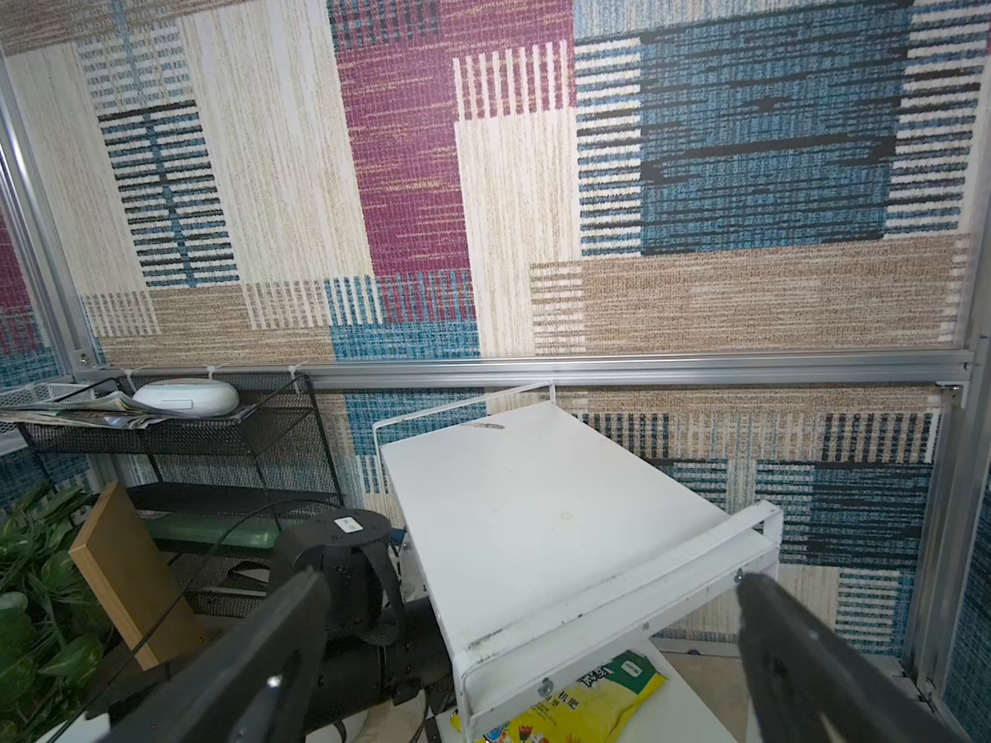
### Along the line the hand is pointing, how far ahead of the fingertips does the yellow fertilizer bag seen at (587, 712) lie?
The axial distance from the jaws to the yellow fertilizer bag seen at (587, 712) is 125 millimetres.

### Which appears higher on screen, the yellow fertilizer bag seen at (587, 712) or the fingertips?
In the picture, the fingertips appear higher than the yellow fertilizer bag seen at (587, 712).

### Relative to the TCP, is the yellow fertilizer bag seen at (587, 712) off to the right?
yes

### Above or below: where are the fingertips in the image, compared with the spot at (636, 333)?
In the image, the fingertips are below the spot at (636, 333).

